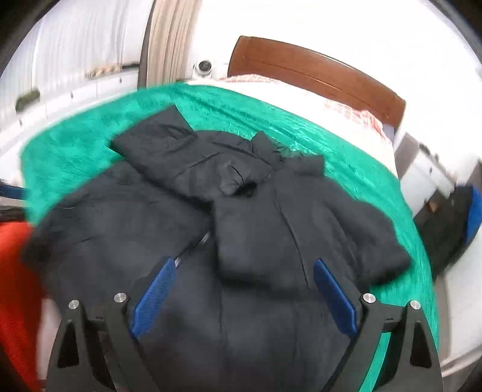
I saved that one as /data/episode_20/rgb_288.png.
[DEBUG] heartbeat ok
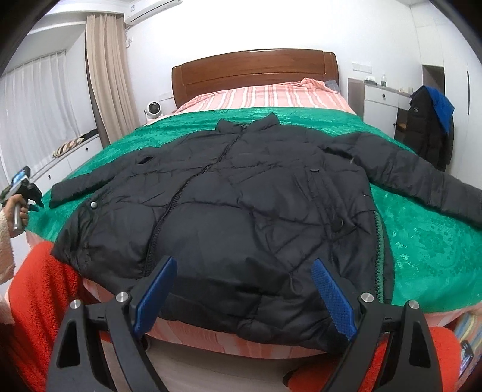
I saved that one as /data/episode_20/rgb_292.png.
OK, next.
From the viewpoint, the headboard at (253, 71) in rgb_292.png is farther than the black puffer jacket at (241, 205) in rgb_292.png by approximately 139.8 cm.
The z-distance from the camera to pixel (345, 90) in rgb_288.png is 133.2 cm.
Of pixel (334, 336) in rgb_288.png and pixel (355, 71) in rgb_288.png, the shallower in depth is pixel (334, 336) in rgb_288.png.
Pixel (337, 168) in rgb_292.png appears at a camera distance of 24.6 cm.
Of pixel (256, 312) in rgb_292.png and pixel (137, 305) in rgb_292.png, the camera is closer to pixel (137, 305) in rgb_292.png.
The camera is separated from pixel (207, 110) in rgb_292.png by 120.0 cm.
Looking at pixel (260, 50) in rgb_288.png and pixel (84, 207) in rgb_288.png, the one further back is pixel (260, 50) in rgb_288.png.
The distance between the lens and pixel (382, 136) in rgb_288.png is 123.2 cm.
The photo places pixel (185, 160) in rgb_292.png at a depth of 34.2 cm.
